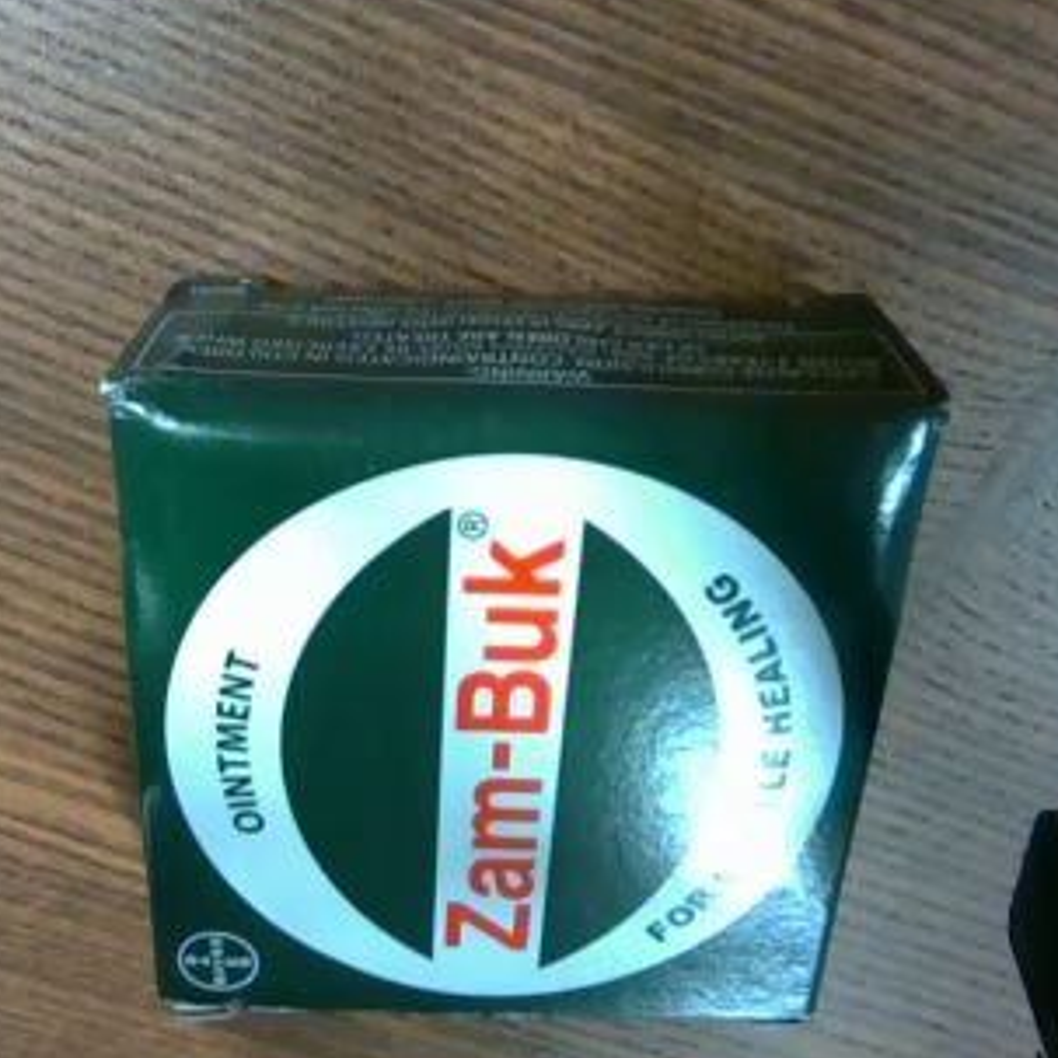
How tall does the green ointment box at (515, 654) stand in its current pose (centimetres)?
2.8 centimetres
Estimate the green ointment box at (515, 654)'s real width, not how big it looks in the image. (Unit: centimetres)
6.1 centimetres
